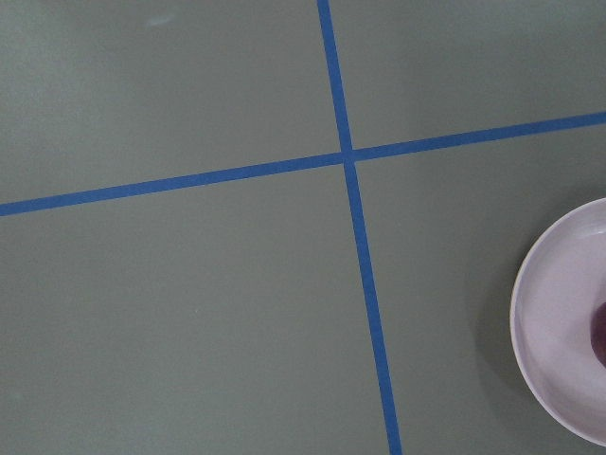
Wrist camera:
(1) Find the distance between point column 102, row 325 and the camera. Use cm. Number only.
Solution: 36.9
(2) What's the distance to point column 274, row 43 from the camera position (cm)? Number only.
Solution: 38.0
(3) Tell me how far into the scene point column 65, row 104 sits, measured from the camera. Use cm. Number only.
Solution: 37.8
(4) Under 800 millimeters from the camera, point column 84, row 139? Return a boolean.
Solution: true
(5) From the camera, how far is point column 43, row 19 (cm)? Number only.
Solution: 38.2
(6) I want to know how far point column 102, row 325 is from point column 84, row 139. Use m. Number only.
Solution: 0.159
